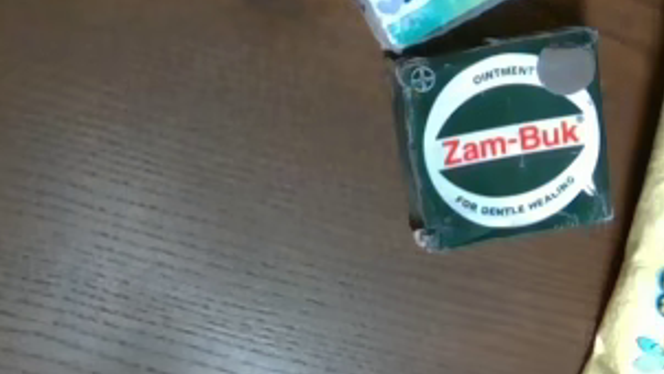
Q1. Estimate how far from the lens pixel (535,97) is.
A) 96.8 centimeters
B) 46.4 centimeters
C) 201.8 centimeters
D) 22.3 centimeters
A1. D)

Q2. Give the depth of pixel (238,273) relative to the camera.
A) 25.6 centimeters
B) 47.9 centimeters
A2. A)

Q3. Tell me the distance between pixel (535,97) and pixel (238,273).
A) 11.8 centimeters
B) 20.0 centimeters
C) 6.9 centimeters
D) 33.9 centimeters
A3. A)

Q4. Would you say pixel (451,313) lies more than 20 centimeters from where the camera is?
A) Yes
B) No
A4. A)

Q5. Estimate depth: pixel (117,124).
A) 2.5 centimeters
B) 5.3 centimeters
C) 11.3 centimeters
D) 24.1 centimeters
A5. D)

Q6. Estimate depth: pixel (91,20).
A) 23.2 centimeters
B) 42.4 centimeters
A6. A)

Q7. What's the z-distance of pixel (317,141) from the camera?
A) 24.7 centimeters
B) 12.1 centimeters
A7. A)

